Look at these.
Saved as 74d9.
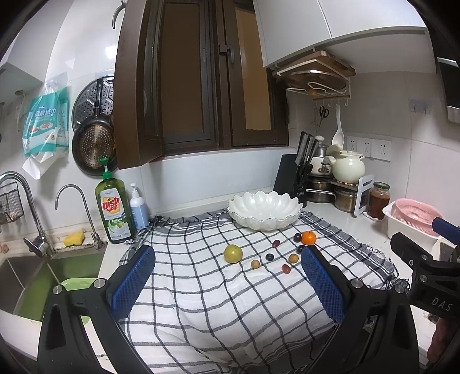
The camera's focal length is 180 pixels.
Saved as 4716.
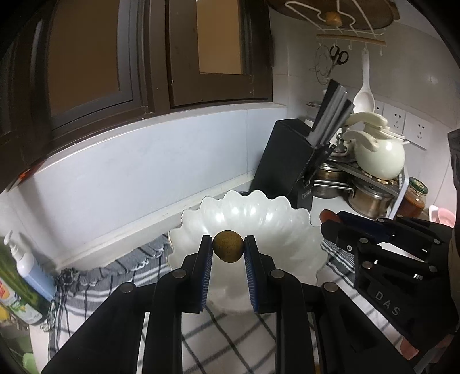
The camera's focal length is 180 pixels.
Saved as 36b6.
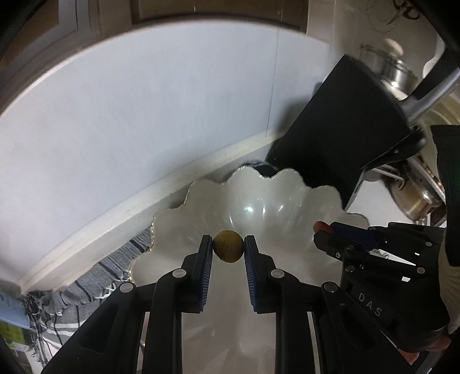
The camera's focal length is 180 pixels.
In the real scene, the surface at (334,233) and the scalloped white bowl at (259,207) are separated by 107mm, point to point.
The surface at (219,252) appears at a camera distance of 115mm.
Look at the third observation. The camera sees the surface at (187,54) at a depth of 132mm.
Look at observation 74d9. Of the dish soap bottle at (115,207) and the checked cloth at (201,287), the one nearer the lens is the checked cloth.
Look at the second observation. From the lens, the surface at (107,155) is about 260mm away.
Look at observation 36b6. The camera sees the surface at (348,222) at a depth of 191mm.
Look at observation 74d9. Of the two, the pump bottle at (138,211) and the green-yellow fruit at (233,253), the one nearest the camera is the green-yellow fruit.
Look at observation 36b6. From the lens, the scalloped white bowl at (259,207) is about 231mm away.
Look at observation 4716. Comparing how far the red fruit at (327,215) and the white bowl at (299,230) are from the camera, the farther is the white bowl.
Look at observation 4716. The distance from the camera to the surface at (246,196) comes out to 418mm.
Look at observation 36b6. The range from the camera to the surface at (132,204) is 214mm.
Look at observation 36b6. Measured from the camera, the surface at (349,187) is 194mm away.
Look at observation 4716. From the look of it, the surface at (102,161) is 256mm from the camera.
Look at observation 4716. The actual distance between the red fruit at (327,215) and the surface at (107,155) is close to 342mm.
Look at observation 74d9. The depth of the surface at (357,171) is 572mm.
